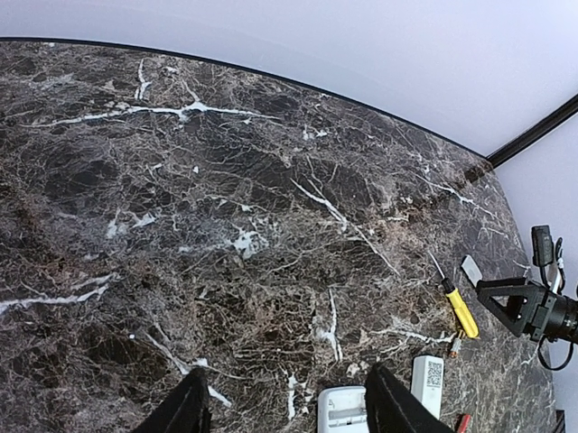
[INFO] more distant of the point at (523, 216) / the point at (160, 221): the point at (523, 216)
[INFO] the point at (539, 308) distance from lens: 276 millimetres
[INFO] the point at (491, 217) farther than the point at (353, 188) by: 175 millimetres
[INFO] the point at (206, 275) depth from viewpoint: 248 millimetres
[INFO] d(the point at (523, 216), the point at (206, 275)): 829 millimetres
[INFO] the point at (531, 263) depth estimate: 588 millimetres
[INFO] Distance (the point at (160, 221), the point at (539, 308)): 432 millimetres
